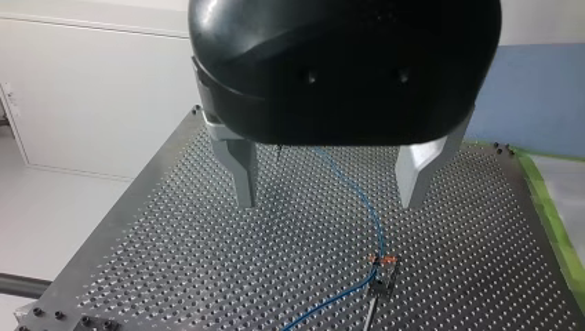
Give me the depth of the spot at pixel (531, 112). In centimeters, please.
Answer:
114.2 centimeters
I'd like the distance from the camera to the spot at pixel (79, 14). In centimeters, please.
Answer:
156.3 centimeters
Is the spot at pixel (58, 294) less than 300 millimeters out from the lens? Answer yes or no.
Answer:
No
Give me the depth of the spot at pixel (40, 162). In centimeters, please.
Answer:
194.9 centimeters
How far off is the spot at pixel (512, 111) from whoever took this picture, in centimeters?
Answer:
116.7 centimeters
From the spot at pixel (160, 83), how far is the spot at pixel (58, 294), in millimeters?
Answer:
1184 millimeters
